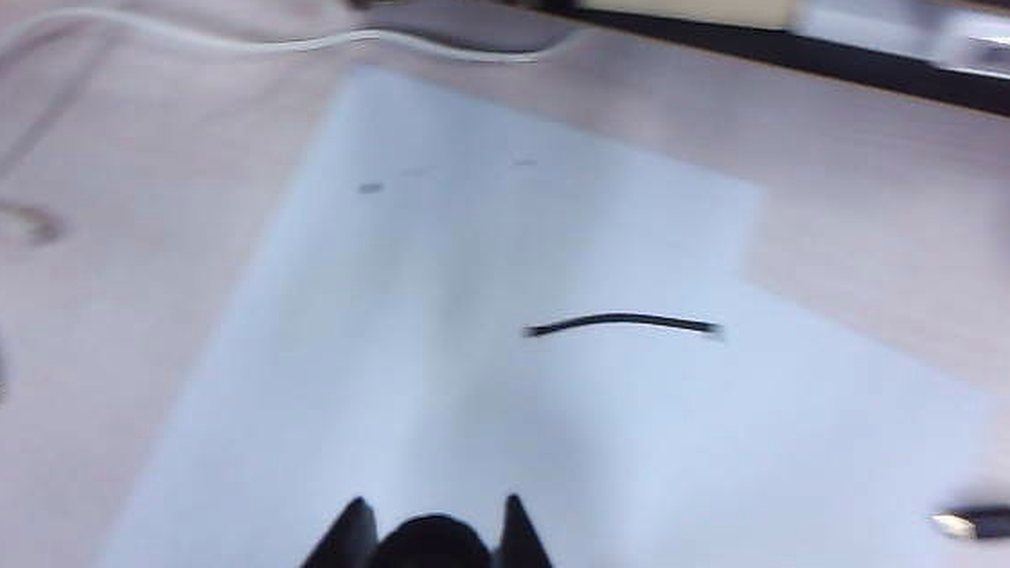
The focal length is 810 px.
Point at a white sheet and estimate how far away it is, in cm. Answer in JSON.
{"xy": [750, 477], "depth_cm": 32.0}
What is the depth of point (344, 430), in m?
0.35
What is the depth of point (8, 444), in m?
0.38
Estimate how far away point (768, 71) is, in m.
0.38
